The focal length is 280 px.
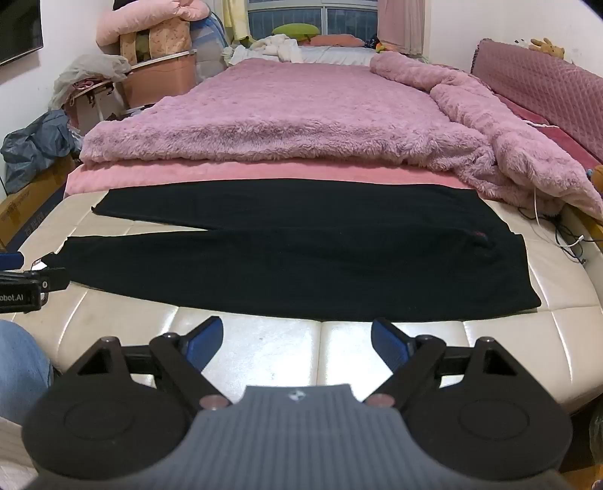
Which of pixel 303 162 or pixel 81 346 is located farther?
pixel 303 162

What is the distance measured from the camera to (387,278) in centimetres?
37.8

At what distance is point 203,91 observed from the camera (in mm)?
1207

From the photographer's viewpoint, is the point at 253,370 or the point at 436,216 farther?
the point at 436,216

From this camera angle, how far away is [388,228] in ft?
1.384

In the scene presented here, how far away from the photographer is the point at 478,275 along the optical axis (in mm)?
362

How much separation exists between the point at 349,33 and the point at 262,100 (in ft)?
7.136

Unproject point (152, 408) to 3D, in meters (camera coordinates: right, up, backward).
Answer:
(-0.033, -0.035, -0.051)

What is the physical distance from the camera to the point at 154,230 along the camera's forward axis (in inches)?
19.29

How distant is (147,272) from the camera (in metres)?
0.402

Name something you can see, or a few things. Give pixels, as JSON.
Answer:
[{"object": "jeans-clad leg", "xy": [19, 362]}]

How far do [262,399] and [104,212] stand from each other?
2.221 ft

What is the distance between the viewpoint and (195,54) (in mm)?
1699

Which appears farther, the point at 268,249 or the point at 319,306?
the point at 268,249

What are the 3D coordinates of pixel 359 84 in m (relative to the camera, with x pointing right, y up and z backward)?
(0.310, 0.852, -1.204)

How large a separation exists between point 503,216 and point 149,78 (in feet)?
7.120

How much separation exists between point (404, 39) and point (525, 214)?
1.944m

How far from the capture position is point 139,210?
53.3 centimetres
